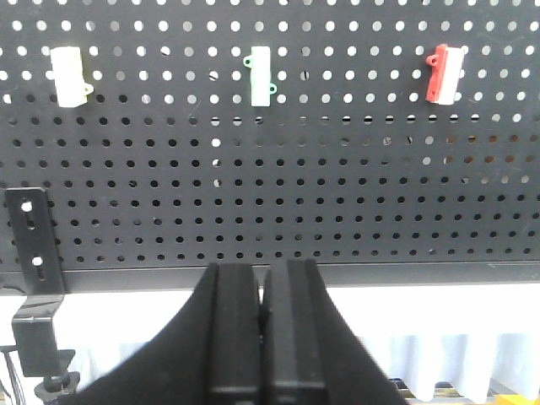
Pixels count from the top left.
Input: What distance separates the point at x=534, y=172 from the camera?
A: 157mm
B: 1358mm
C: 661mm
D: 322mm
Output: D: 322mm
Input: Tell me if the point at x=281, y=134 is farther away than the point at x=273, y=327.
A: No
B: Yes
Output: B: Yes
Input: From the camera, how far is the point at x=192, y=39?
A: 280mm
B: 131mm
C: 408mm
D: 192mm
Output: A: 280mm
